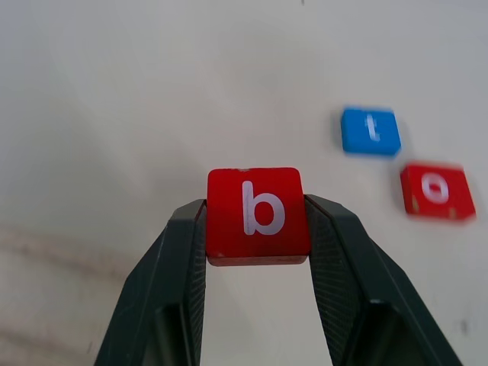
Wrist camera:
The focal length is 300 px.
Find the true width of the blue block at [370, 130].
Answer:
Approx. 3.4 cm.
quick check: the red block at [256, 216] or the blue block at [370, 130] closer to cam?
Answer:
The red block.
What is the true 3D distance from the blue block at [370, 130] to the red block at [256, 216]?
Answer:
Approx. 12.2 cm.
